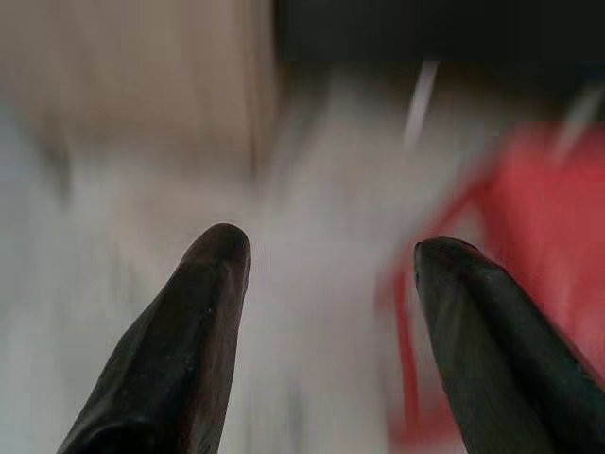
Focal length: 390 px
From the camera, the surface at (68, 230) is more distant than the surface at (455, 254) by 75.8cm.
The surface at (205, 218) sits 87.0cm from the camera.
Between the surface at (205, 218) and the surface at (19, 160), the distance is 49.4cm.
From the viewpoint of this photo, the surface at (359, 62) is 87.2cm away.
The photo places the surface at (423, 59) at a depth of 84.6cm.
